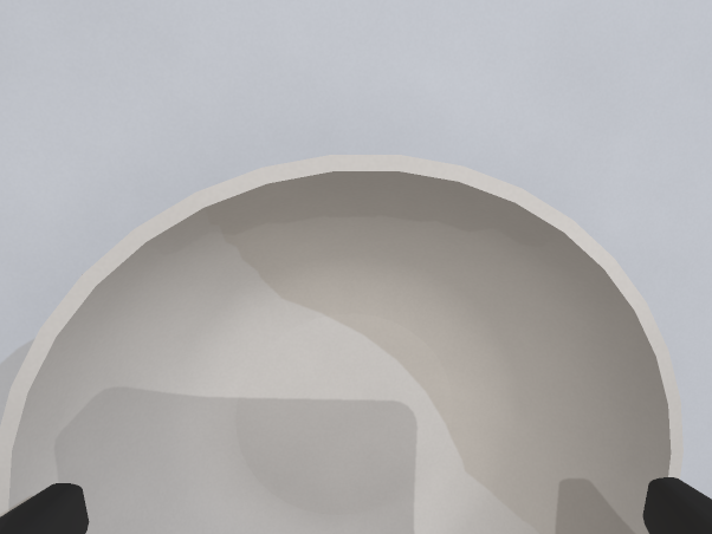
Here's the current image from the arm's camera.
### Which one is farther, camera-wise: the point at (291, 352) or the point at (343, 183)? Tell me briefly.
The more distant is the point at (291, 352).

### Which one is farther, camera-wise: the bowl located at (350, 396) or the point at (556, 285)? Tell me briefly.
The more distant is the bowl located at (350, 396).

### Can you tell how far the point at (376, 95) is from the camera? (Unit: m) Tell me briefly.
Depth: 0.151 metres.

### Measure how far the bowl located at (350, 396) and the point at (279, 389) are from each other. (Unit: m) Tell me briefly.
It's about 0.019 metres.

### How much distance separates the camera from the point at (629, 438)? (Unit: m) Tell me briefly.
Roughly 0.140 metres.

### camera to the point at (279, 389) distance pls
(Unit: m) Tell me briefly.
Maybe 0.159 metres.

### If you stretched a string from the point at (427, 310) straight to the point at (376, 95), how long would it be? (Unit: m) Tell me briefly.
My estimate is 0.057 metres.

